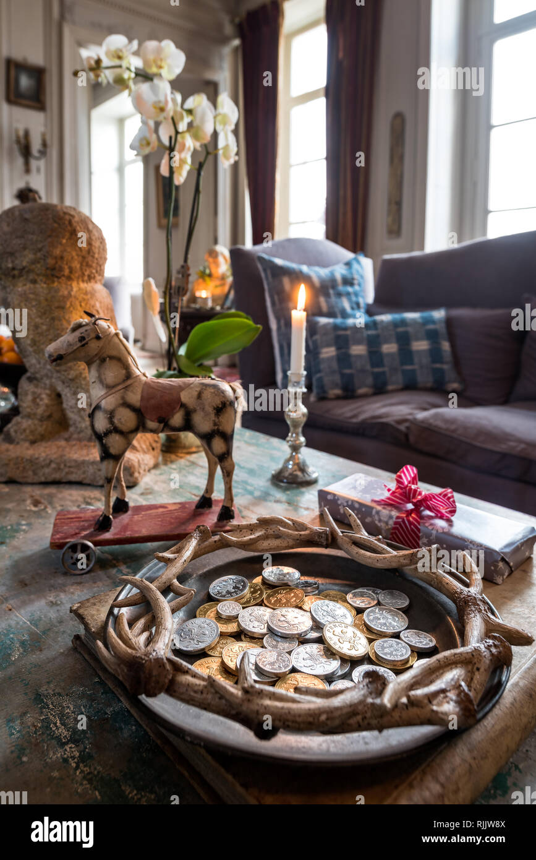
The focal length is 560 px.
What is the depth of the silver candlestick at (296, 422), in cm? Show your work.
Opposite edges: (295, 374), (294, 485)
Physical span ≈ 21.4 cm
Apparent span = √((295 − 294)² + (485 − 374)²) = 111 px
Distance = focal length × physical span / apparent span = 560 × 21.4 / 111 = 108.0 cm
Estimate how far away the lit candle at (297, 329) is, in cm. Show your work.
Opposite edges: (300, 284), (298, 374)
Physical span ≈ 16.8 cm
Apparent span = √((300 − 298)² + (374 − 284)²) = 90 px
Distance = focal length × physical span / apparent span = 560 × 16.8 / 90 = 104.5 cm
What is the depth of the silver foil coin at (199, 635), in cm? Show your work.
Opposite edges: (173, 636), (219, 636)
Physical span ≈ 4.2 cm
Apparent span = 219 − 173 = 46 px
Distance = focal length × physical span / apparent span = 560 × 4.2 / 46 = 51.1 cm
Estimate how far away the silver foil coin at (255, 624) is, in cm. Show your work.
Opposite edges: (241, 631), (272, 609)
Physical span ≈ 3.6 cm
Apparent span = √((272 − 241)² + (631 − 609)²) = 38 px
Distance = focal length × physical span / apparent span = 560 × 3.6 / 38 = 53.1 cm
